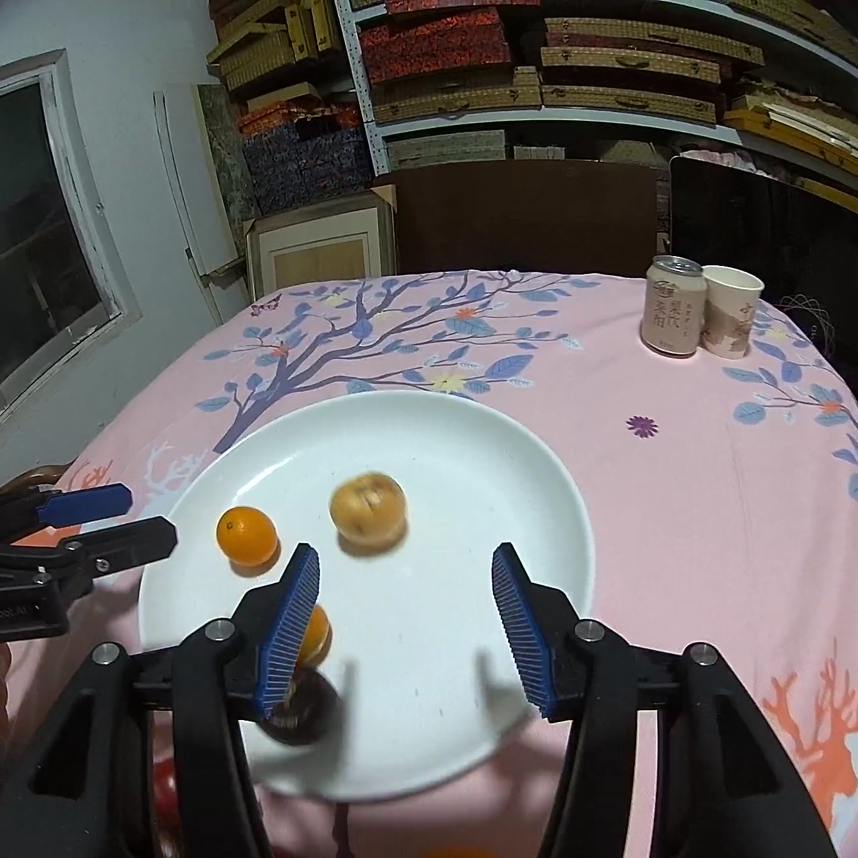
- If the robot pushed the paper cup sideways toward the pale yellow fruit @ column 369, row 513, would it push to the right or left, as seen by the camera?
= left
- If the paper cup and the pale yellow fruit @ column 369, row 513 are sorted by x with reverse=False, which ends up last, the paper cup or the pale yellow fruit @ column 369, row 513?
= the paper cup
